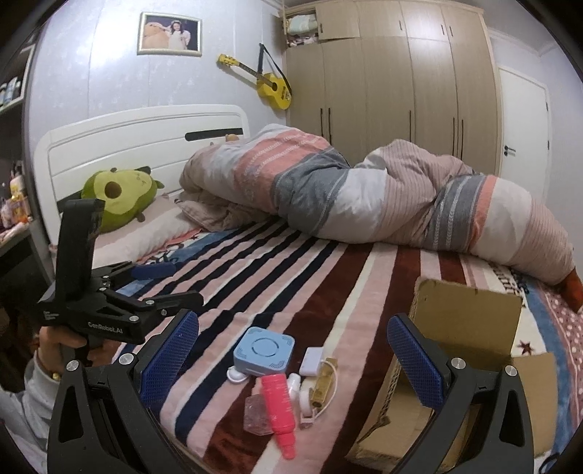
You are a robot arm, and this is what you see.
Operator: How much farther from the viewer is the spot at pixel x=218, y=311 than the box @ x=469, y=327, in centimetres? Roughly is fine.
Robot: approximately 26 cm
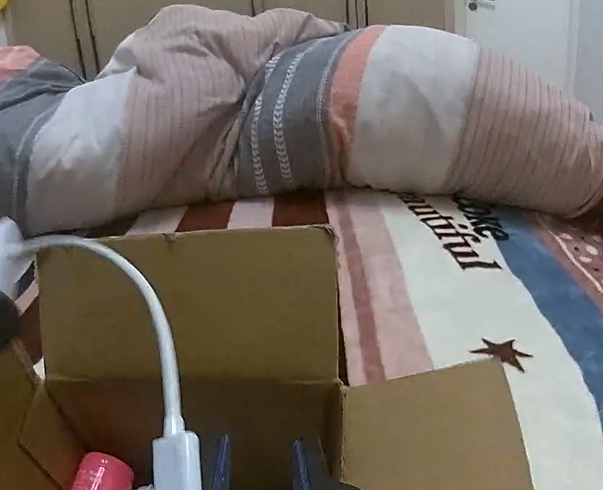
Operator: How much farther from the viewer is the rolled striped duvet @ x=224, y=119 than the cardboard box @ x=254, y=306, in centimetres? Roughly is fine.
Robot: approximately 43 cm
